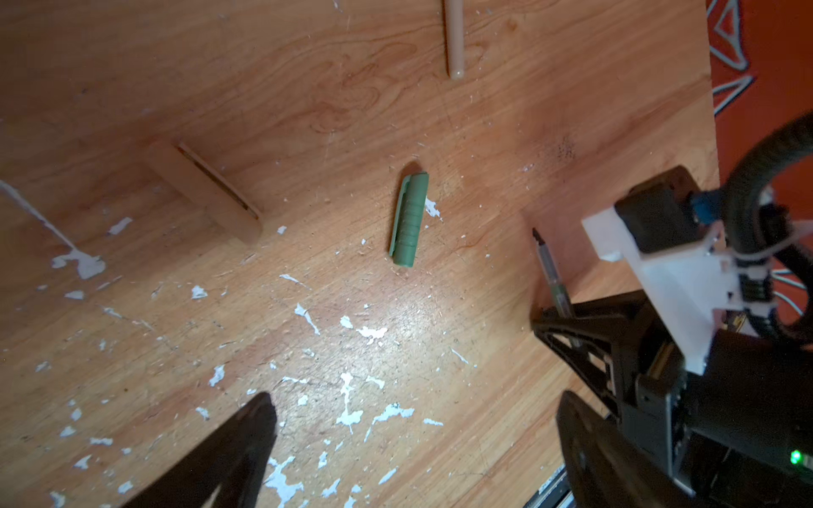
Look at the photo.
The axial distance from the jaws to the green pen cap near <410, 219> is 10.7 cm.
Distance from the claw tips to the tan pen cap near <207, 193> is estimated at 13.5 cm.
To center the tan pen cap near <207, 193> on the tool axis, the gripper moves 10.2 cm left and 4.6 cm up.
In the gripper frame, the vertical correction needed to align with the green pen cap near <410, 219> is 2.0 cm up.
